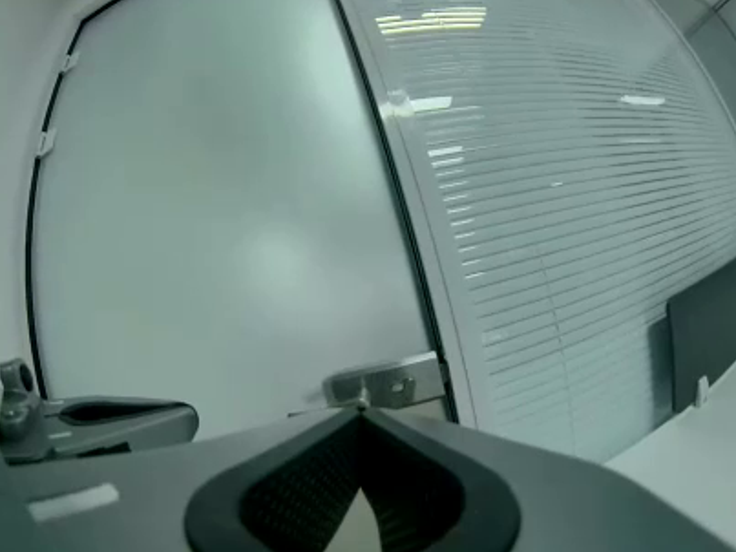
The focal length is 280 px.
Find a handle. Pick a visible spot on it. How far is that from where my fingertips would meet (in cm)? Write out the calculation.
Where the fingertips would meet: pixel (344, 404), depth ≈ 10.7 cm
Handle: pixel (388, 381), depth ≈ 36.9 cm
Forward = object depth - fingertip depth = 36.9 - 10.7 = 26.2 cm
Right of the fingertips ≈ 4.3 cm
Down from the fingertips ≈ 9.6 cm
Total distance = √(forward² + right² + down²) = √(26.2² + 4.3² + 9.6²) = 28.2 cm
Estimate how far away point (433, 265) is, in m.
0.382
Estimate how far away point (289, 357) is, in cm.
39.4
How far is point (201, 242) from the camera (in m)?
0.414
